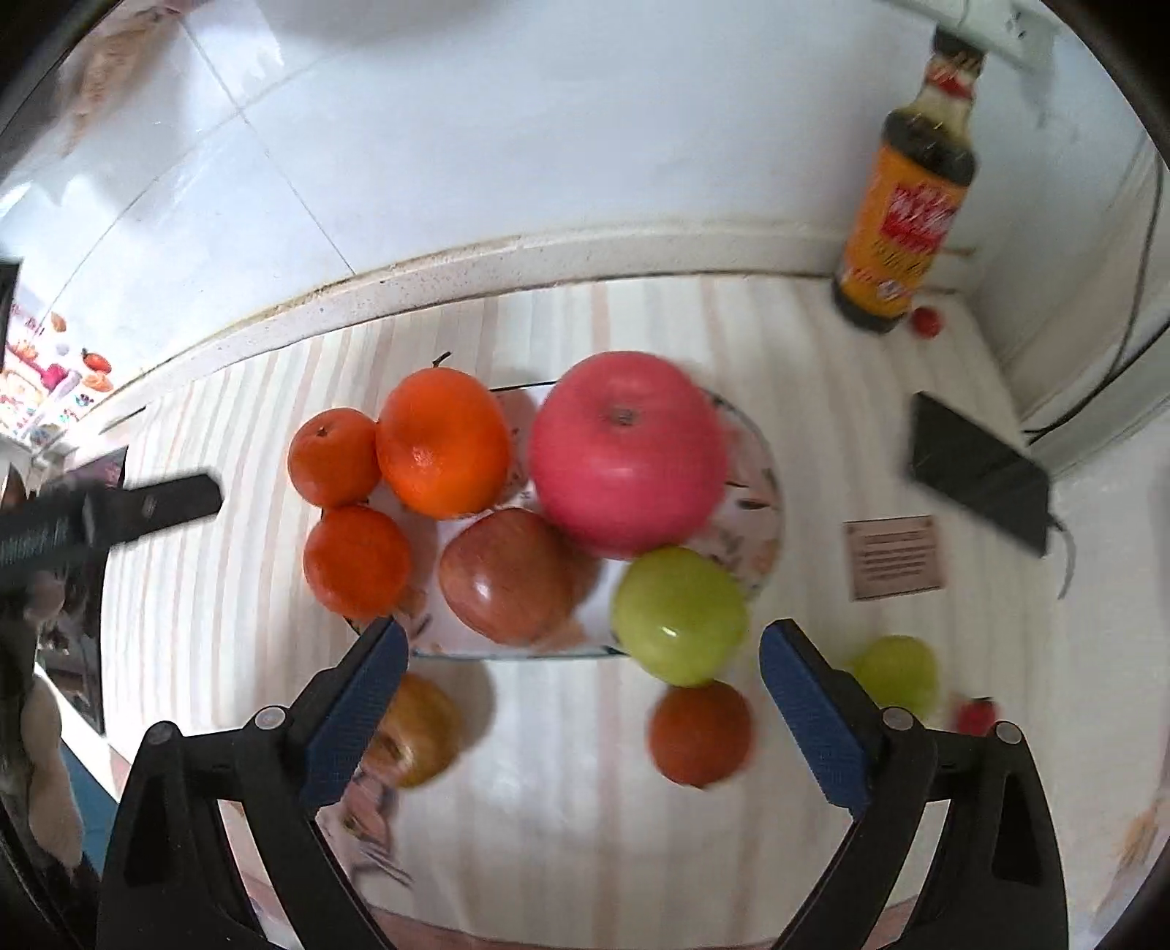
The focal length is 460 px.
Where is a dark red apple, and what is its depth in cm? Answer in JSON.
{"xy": [508, 574], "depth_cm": 19.4}
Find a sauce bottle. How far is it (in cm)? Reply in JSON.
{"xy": [907, 204], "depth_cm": 17.4}
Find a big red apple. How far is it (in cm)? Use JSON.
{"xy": [625, 453], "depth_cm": 18.2}
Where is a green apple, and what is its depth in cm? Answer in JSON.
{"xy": [680, 614], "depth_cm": 16.7}
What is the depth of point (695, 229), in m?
0.280
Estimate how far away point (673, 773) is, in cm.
17.5
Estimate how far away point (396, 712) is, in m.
0.188
